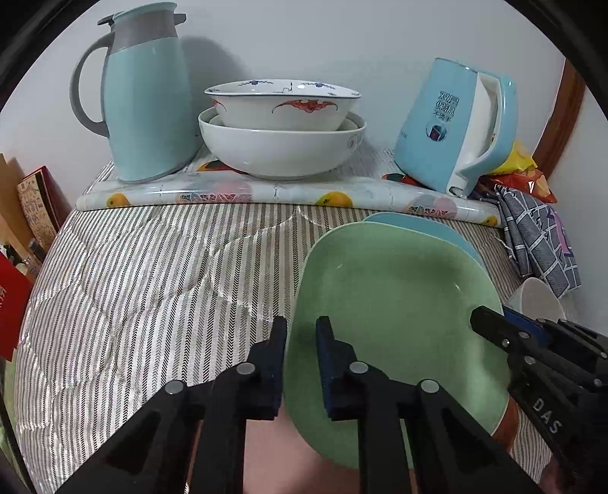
Q1. What's the as-the-crow-flies distance from the surface at (x=290, y=148) to the surface at (x=136, y=179) (centimeters)? Leave out the unit.
A1. 20.7

Q2. the depth at the surface at (x=346, y=404) (centimeters)? Leave out the unit.
A2. 6.6

Q3. distance from camera to the surface at (x=279, y=104) (centimeters)? Leave out the unit.
A3. 16.6

Q4. From this vantage point, how far off is the surface at (x=290, y=148) (centimeters)? Leave out the unit.
A4. 18.4

